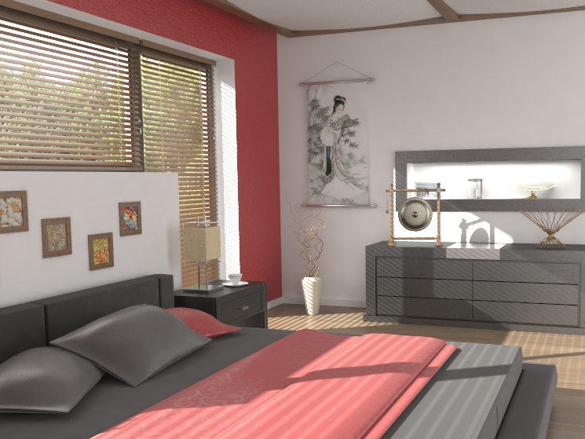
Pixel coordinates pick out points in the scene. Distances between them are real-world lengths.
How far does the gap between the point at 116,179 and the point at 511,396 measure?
2.51 metres

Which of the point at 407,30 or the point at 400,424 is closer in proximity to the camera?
the point at 400,424

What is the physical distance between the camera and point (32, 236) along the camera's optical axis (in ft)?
11.7

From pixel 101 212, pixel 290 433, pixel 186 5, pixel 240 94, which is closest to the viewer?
pixel 290 433

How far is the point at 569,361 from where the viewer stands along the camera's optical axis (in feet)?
13.7

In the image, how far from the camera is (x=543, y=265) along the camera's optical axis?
496 cm

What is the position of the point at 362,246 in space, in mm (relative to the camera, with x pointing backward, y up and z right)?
(-6120, -236, 618)

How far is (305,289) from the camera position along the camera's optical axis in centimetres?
583

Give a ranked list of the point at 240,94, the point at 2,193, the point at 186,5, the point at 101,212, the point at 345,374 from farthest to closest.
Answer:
the point at 240,94 > the point at 186,5 > the point at 101,212 > the point at 2,193 > the point at 345,374

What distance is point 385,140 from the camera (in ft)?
19.6

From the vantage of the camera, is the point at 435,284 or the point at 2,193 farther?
the point at 435,284

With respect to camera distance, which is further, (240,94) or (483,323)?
(240,94)

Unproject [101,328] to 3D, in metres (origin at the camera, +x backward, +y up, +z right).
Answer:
(-3.04, -0.47, -0.82)

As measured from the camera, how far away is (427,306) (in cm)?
534

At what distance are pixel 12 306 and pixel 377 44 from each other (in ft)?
12.6

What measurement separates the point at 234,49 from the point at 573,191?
9.79 ft

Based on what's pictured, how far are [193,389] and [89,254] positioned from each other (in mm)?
1530

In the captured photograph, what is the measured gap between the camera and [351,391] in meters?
2.54

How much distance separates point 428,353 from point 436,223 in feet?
9.40

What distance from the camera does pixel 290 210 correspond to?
598cm

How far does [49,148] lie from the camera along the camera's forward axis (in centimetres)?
407

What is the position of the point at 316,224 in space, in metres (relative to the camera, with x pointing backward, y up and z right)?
(-6.29, -0.04, 0.21)

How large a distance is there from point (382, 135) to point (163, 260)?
2359mm
